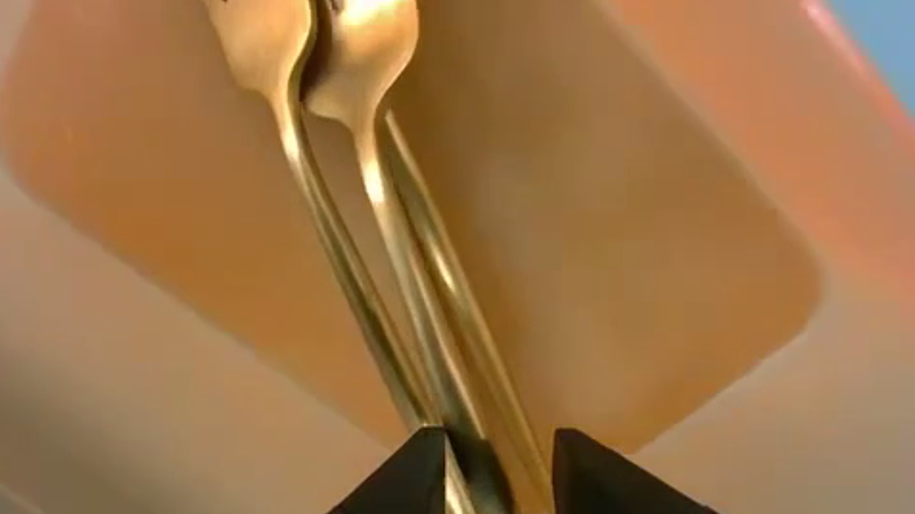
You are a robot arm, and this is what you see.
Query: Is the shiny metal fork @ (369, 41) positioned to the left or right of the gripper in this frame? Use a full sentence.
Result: Aligning the TCP with the shiny metal fork @ (369, 41) requires a shift to the left.
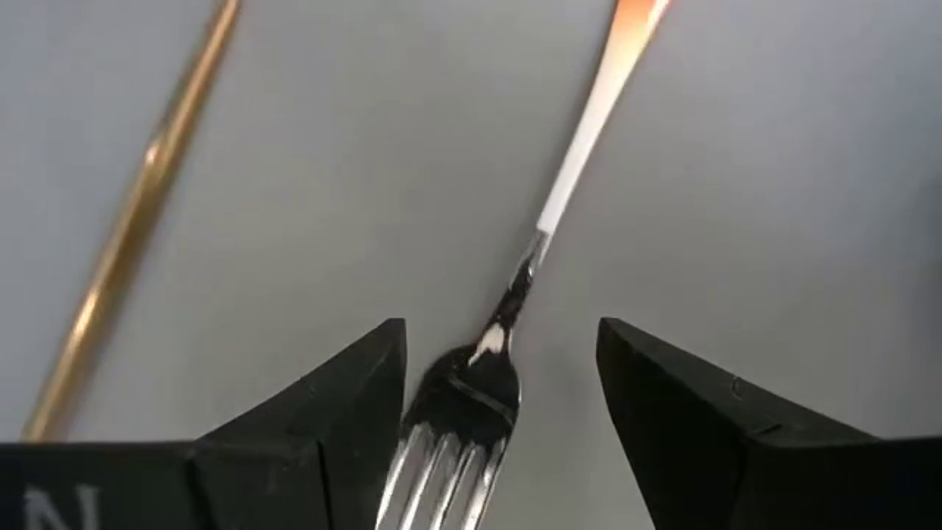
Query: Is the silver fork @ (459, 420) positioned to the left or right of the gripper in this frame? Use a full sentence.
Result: Aligning the TCP with the silver fork @ (459, 420) requires a shift to the left.
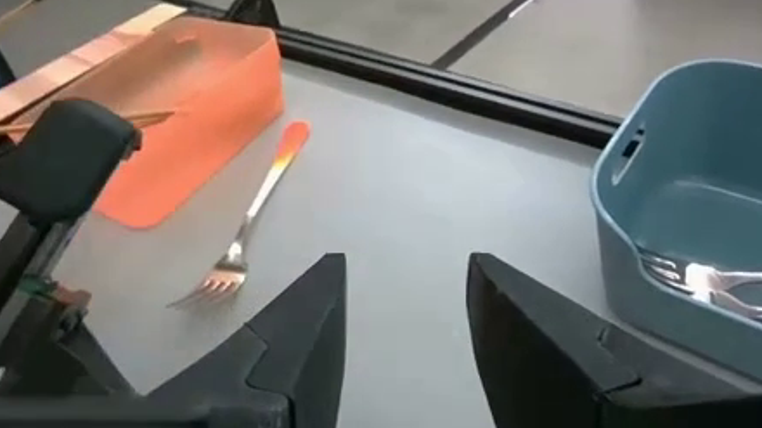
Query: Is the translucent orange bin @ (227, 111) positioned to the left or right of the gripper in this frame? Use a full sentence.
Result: Aligning the TCP with the translucent orange bin @ (227, 111) requires a shift to the left.
